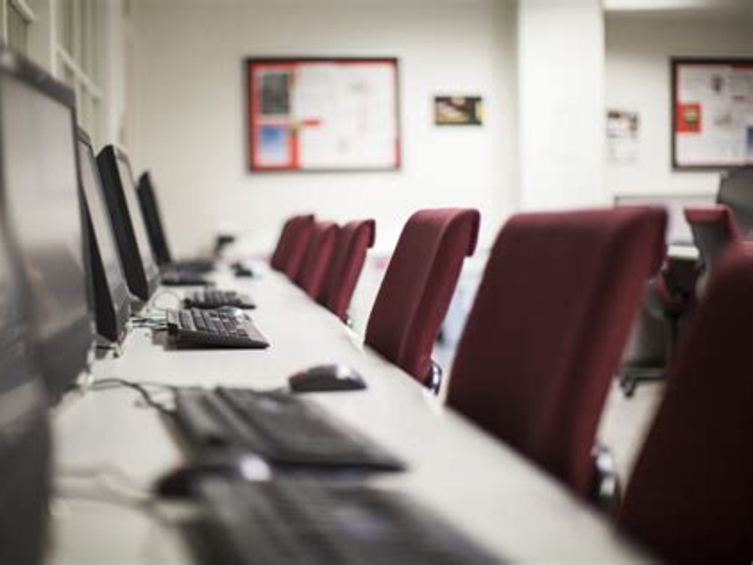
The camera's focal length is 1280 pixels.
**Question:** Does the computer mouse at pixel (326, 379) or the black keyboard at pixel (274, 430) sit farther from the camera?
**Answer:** computer mouse

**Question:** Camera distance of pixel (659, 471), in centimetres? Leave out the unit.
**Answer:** 158.3

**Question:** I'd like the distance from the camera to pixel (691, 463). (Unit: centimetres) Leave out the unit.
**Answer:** 154.7

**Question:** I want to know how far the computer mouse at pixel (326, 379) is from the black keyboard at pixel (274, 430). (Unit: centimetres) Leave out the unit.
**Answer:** 39.7

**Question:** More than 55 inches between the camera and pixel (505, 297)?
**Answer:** yes

